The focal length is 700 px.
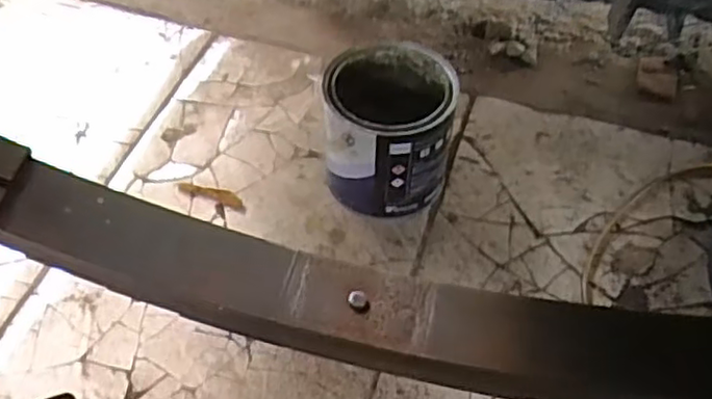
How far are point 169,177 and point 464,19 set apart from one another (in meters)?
0.478

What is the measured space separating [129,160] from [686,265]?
67.8cm

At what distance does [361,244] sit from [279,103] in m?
0.249

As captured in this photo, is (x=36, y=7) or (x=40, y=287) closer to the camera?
(x=40, y=287)

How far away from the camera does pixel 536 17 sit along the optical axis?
1008 mm

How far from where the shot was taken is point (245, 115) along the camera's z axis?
36.26 inches

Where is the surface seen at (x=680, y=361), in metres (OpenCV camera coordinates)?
(0.207, 0.103, 0.445)

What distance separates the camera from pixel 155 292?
48.5 cm

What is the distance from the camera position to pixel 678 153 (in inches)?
33.75

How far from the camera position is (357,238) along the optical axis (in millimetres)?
814

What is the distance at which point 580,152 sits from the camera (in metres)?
0.874

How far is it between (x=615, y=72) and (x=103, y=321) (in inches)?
28.24

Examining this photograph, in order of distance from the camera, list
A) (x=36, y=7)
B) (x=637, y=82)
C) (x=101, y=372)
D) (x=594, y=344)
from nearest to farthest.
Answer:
1. (x=594, y=344)
2. (x=101, y=372)
3. (x=637, y=82)
4. (x=36, y=7)

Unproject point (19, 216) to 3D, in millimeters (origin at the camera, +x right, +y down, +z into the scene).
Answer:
(-227, 12, 469)

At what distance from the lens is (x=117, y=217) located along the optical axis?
19.42 inches

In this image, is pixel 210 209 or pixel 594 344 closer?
pixel 594 344

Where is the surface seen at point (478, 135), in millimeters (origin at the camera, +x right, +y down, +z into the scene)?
(158, -83, 900)

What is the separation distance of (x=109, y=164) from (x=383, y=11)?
443 mm

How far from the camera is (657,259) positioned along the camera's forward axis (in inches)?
31.07

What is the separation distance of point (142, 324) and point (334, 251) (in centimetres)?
22.6

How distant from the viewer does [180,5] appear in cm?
103.4

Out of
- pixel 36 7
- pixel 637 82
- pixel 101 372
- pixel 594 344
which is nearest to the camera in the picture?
pixel 594 344
